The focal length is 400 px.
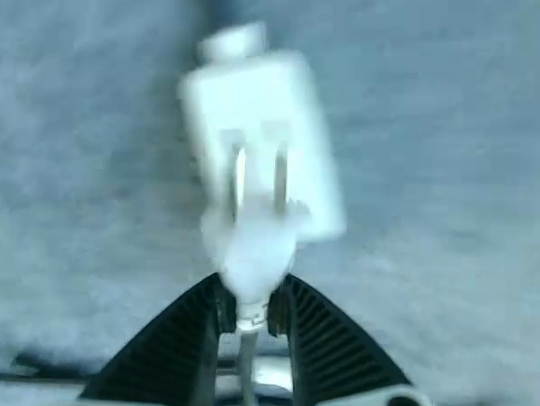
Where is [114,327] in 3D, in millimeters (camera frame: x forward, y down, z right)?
(152, 45, -57)

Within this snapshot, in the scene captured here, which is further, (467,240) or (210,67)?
(467,240)

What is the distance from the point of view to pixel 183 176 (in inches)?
5.03

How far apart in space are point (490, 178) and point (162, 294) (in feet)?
0.387

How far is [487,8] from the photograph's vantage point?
0.110 m

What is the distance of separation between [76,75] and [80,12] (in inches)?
0.65

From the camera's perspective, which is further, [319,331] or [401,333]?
[401,333]

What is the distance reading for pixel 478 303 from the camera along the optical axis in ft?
0.493

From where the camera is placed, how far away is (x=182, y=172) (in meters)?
0.127

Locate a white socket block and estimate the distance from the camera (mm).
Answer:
[256, 93], 107 mm

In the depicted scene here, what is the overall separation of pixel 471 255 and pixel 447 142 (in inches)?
1.72

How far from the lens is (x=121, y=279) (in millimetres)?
143

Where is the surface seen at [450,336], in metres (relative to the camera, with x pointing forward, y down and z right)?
(0.156, 0.052, 0.070)

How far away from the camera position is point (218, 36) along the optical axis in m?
0.111

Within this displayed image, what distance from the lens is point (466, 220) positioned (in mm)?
136

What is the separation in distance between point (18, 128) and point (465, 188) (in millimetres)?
139

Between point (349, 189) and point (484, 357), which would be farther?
point (484, 357)

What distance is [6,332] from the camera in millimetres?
152

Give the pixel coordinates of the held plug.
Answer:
(252, 244)
